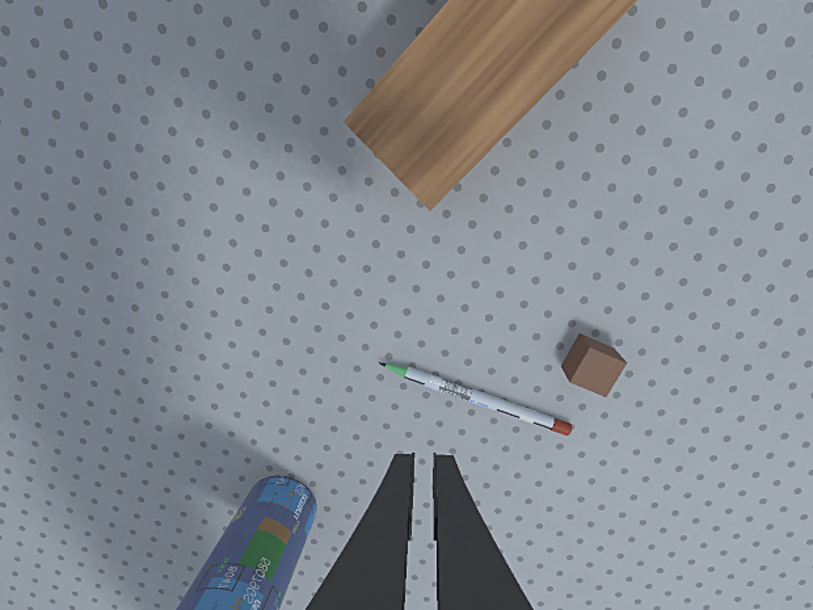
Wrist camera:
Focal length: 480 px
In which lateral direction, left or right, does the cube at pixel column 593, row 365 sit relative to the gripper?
right
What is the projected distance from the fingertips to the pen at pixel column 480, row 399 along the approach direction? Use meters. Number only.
0.16
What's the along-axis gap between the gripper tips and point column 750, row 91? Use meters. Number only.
0.16
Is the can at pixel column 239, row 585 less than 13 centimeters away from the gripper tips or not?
No.
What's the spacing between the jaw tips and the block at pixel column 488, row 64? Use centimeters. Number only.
18
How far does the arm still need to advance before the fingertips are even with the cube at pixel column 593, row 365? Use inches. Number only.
5
